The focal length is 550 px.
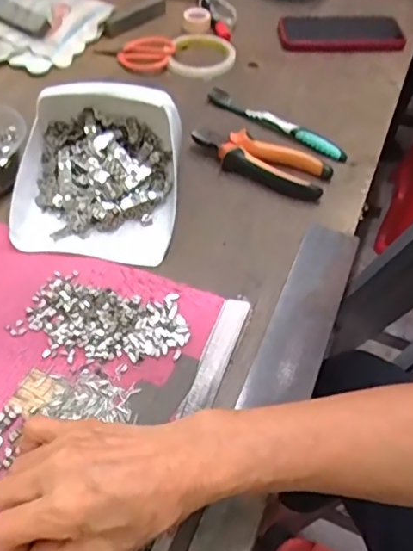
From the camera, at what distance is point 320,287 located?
0.478m

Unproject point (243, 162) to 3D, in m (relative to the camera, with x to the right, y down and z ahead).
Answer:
(0.038, -0.119, 0.577)

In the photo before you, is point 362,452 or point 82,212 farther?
point 82,212

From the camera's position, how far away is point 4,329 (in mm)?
435

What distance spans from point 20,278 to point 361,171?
0.371m

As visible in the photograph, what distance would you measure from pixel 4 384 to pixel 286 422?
213 millimetres

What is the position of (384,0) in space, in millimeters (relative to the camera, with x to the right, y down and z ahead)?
(277, -433, 878)

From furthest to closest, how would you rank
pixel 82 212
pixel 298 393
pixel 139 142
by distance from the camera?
pixel 139 142
pixel 82 212
pixel 298 393

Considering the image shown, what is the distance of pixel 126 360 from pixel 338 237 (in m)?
0.237

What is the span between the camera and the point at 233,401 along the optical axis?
41.7 centimetres

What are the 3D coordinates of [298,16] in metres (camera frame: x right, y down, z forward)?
(0.142, -0.404, 0.861)

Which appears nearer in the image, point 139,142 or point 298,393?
point 298,393

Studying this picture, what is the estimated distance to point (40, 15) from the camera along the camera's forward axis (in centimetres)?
73.3

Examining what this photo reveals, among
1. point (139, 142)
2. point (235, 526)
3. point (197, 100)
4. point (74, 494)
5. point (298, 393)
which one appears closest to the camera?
point (74, 494)

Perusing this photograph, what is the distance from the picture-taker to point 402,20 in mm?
832

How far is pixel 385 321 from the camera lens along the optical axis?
1.001 m

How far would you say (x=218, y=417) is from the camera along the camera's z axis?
1.086ft

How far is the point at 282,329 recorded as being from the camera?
45.7 centimetres

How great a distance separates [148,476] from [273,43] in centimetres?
64.7

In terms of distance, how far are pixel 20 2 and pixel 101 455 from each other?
0.691 meters

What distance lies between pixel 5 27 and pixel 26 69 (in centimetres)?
9.0

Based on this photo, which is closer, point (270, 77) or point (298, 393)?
point (298, 393)

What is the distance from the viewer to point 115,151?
1.756ft
